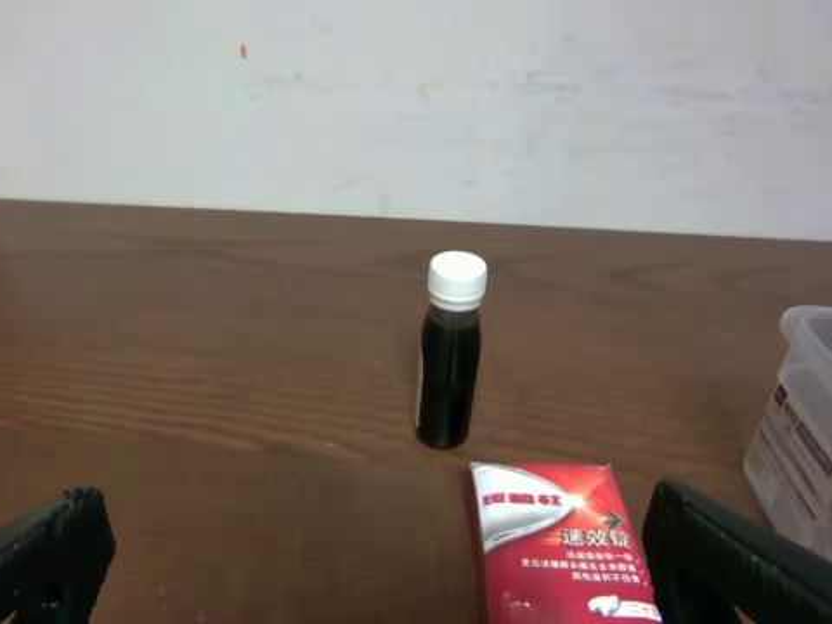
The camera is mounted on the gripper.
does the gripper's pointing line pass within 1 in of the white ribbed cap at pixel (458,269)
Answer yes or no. No.
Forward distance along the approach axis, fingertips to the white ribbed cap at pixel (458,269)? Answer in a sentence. Moving straight along its axis, the tool tip reaches the level of the white ribbed cap at pixel (458,269) after 20 cm.
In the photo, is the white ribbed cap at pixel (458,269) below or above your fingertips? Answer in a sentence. In the photo, the white ribbed cap at pixel (458,269) is above the fingertips.
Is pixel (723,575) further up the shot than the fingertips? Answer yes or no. No.
